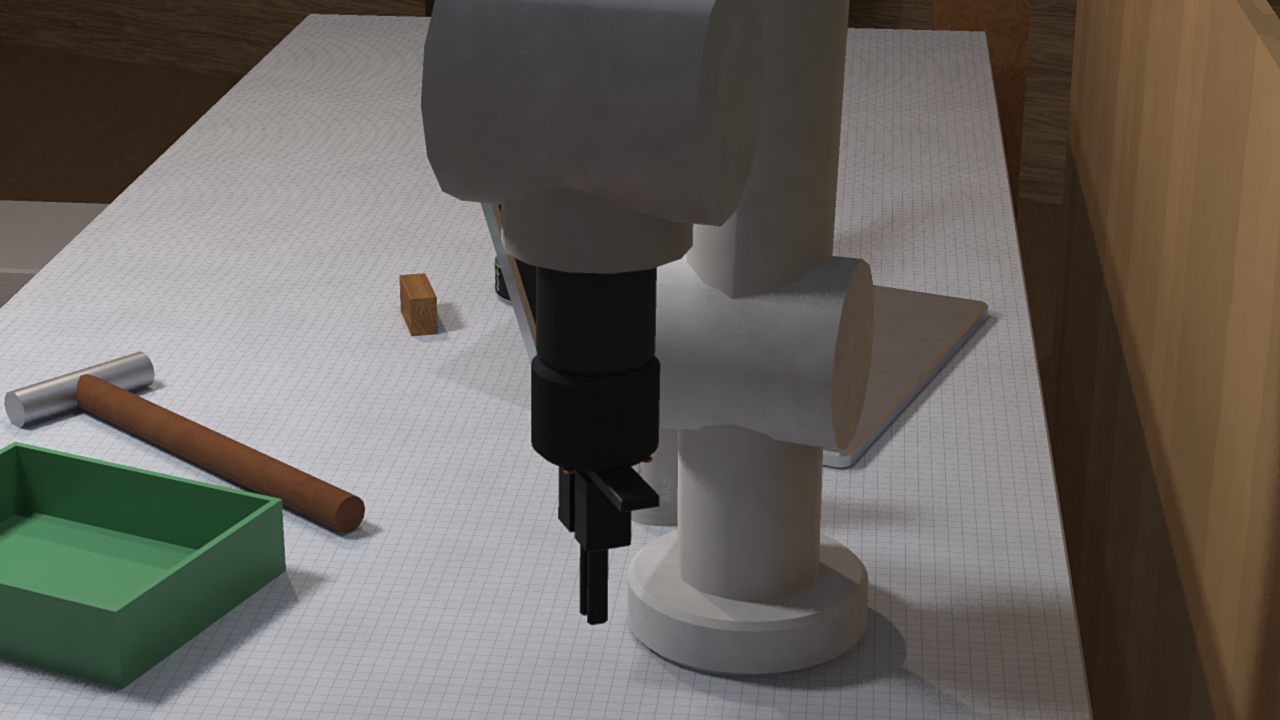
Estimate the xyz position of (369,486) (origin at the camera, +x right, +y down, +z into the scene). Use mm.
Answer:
(-182, 85, 1556)

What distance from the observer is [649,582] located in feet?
4.420

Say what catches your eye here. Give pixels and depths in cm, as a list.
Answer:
- tray (117,553): 145.3 cm

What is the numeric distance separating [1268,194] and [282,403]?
717 mm

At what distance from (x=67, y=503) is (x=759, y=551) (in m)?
0.473

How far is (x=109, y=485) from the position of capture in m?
1.472

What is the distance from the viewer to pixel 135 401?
1628 millimetres

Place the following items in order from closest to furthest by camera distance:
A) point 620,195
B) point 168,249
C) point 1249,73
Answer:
point 620,195 → point 1249,73 → point 168,249

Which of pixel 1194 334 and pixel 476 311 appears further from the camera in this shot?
pixel 476 311

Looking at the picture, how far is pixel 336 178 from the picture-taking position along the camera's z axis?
2.217 meters

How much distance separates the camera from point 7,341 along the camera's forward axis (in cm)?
180.8

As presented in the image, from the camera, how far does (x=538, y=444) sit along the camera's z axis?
40.38 inches

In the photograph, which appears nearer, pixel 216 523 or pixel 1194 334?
pixel 216 523

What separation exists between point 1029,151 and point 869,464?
2718 millimetres

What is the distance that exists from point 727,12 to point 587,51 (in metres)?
0.062

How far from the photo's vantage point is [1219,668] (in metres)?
1.514

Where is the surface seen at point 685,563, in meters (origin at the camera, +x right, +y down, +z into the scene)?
(0.026, 0.118, 1.344)

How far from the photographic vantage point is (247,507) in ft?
4.686
